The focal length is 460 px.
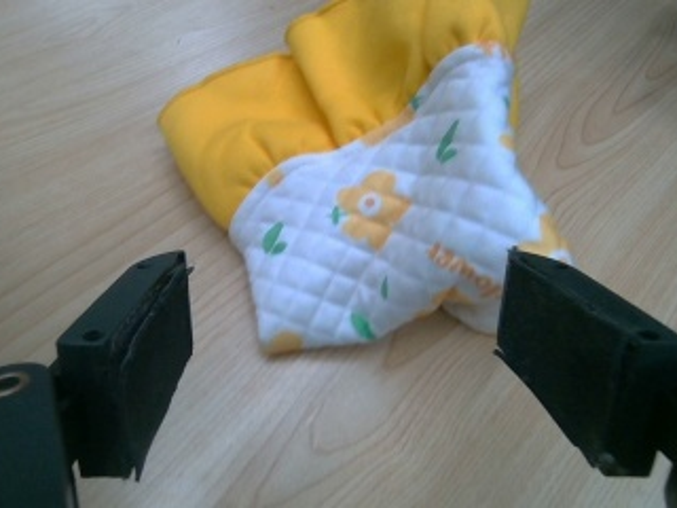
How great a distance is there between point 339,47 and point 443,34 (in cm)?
5.4

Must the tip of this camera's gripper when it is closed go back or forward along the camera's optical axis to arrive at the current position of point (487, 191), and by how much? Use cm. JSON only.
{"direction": "forward", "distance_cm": 2.7}

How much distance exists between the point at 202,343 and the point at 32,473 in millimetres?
134

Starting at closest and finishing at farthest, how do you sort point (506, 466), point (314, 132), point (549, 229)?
1. point (549, 229)
2. point (506, 466)
3. point (314, 132)

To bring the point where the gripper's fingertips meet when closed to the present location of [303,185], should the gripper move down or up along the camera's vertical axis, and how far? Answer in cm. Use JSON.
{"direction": "up", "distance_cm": 3.5}

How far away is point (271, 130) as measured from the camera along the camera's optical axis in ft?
0.646

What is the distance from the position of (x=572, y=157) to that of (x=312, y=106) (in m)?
0.149

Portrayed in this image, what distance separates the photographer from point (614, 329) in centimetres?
7.4

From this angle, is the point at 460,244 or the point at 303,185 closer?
the point at 460,244

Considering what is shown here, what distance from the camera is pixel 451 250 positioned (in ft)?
0.478

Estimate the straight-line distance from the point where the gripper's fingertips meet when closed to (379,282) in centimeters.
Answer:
5.6

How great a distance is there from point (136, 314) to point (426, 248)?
0.329ft

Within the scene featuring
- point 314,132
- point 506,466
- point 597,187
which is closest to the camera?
point 506,466

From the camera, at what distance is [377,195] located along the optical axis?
6.93 inches

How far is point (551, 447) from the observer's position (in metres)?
0.175

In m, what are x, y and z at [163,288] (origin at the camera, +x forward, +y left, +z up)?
(0.085, 0.033, -0.007)

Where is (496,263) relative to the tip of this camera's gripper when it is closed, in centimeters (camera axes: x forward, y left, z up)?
(2.5, -4.6, 0.5)

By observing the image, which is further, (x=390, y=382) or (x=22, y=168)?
(x=22, y=168)

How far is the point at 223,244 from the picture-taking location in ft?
0.670

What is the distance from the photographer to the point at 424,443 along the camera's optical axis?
0.557 feet

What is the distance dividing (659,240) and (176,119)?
23.8 cm

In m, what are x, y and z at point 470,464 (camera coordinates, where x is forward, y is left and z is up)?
(0.168, -0.047, -0.075)

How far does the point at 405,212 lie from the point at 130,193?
0.132 m

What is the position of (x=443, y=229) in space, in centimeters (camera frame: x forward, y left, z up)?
(14.9, -3.3, 0.8)

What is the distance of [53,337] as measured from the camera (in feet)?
0.564

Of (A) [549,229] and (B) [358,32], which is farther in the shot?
(B) [358,32]

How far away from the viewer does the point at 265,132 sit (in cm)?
19.6
